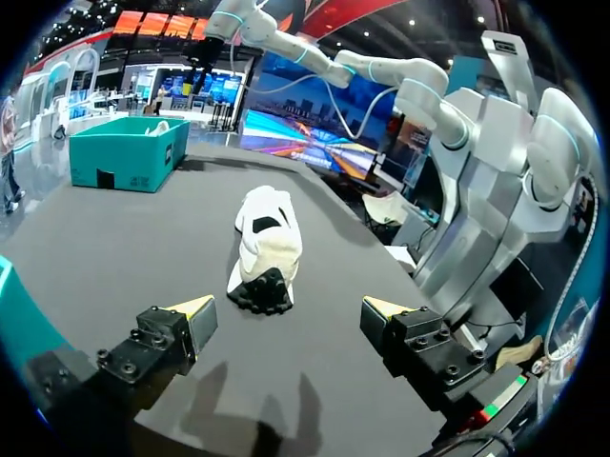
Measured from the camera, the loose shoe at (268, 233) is 208 mm away.
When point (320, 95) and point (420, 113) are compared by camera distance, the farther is point (320, 95).
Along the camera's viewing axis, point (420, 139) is 4386 mm out.
